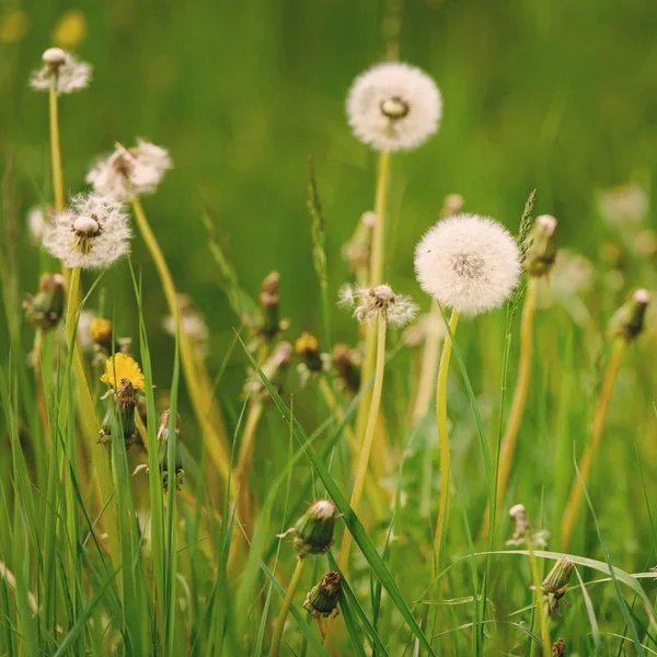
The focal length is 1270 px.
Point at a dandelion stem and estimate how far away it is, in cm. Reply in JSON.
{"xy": [373, 280], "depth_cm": 59.8}
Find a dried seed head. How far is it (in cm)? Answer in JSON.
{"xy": [394, 106], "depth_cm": 59.8}
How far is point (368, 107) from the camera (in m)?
0.62
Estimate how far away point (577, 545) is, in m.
0.58
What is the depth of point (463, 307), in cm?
48.4
